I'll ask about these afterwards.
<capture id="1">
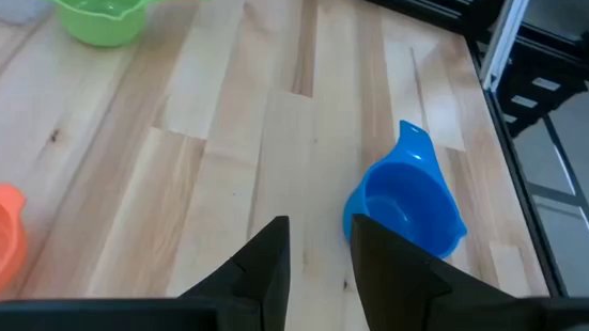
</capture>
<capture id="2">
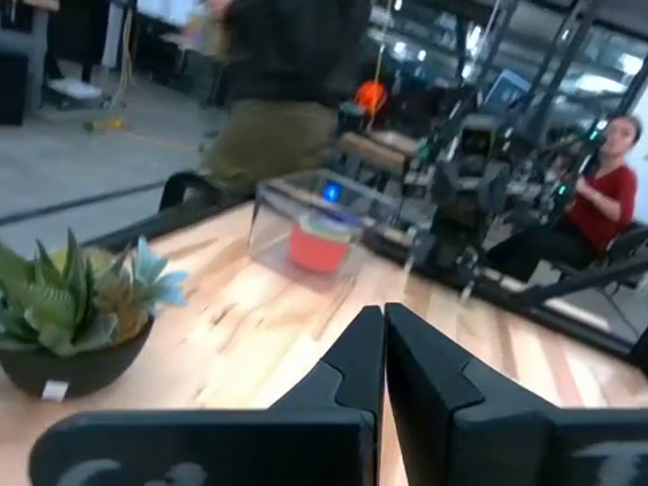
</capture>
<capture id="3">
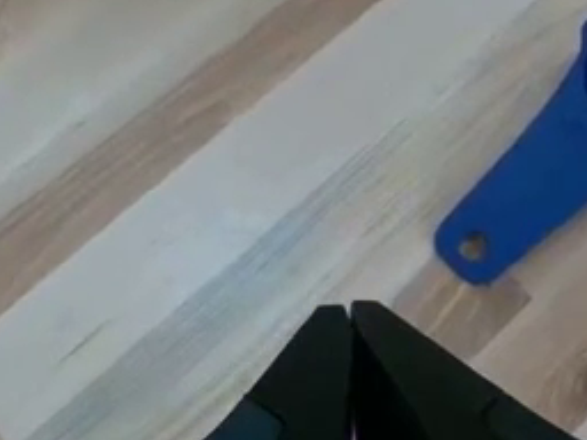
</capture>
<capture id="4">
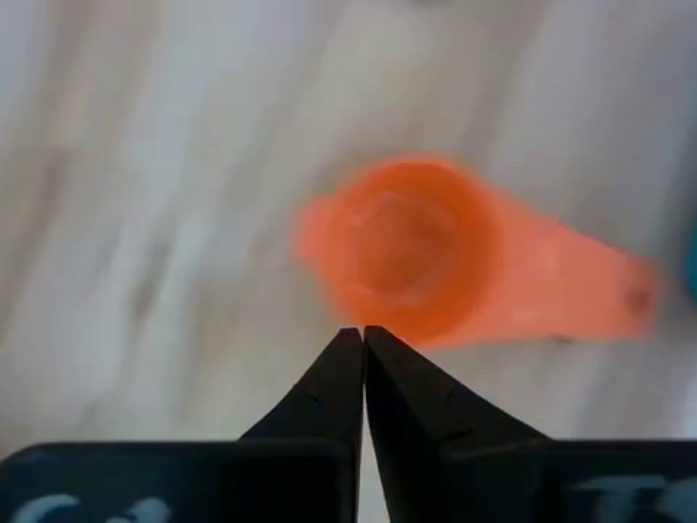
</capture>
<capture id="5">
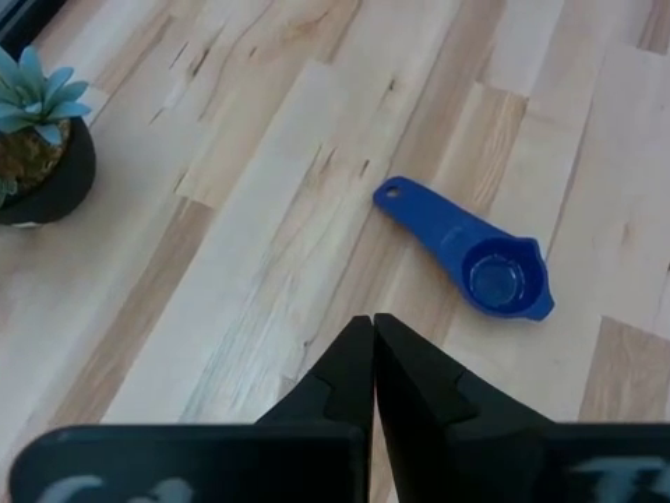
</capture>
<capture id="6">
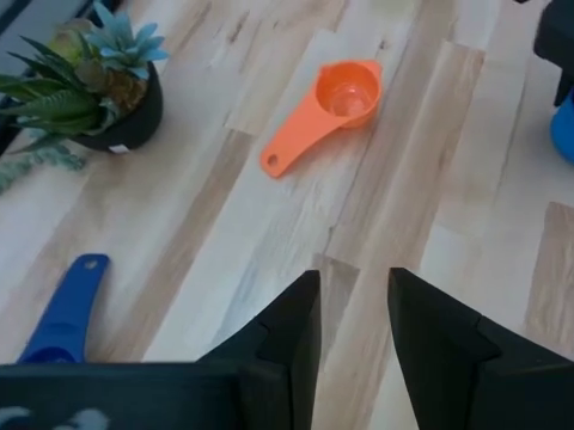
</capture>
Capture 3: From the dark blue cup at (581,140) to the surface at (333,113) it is 9.6cm.
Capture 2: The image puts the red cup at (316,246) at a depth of 59.6cm.
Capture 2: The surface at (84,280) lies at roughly 27.5cm from the camera.
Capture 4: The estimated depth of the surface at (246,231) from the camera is 17.2cm.
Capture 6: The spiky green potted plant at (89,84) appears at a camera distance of 28.7cm.
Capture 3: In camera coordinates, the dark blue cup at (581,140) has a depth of 27.9cm.
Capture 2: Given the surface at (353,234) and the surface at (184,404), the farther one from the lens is the surface at (353,234).
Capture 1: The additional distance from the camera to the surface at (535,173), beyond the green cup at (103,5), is 165.6cm.
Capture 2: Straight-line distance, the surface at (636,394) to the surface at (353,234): 47.9cm.
